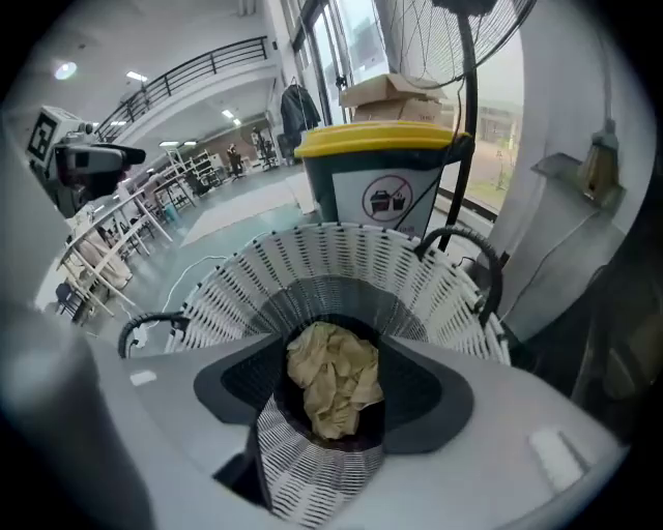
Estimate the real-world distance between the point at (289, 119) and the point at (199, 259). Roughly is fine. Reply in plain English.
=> 252 centimetres or so.
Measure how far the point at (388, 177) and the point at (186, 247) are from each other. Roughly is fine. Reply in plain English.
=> Just about 179 centimetres.
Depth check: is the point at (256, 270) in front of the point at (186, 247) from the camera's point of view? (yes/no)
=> Yes.
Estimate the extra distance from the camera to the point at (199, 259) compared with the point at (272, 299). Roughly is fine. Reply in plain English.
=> Close to 68 centimetres.
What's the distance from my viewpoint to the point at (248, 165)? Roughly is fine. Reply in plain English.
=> Roughly 384 centimetres from the viewpoint.
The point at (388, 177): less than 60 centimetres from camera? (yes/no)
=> Yes.
